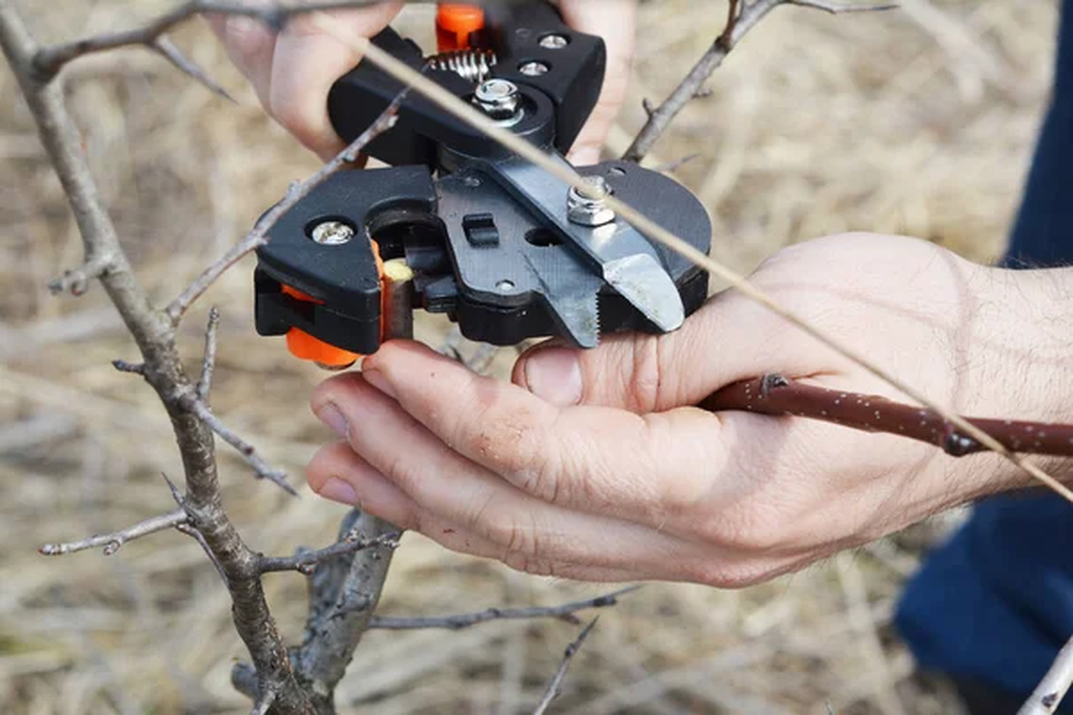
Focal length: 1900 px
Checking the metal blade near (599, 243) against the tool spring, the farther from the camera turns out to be the tool spring.
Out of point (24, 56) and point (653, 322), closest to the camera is point (24, 56).
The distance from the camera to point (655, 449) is 446 millimetres.
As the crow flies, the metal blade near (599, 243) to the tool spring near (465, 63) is 97 millimetres.
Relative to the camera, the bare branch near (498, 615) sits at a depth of 507 millimetres.
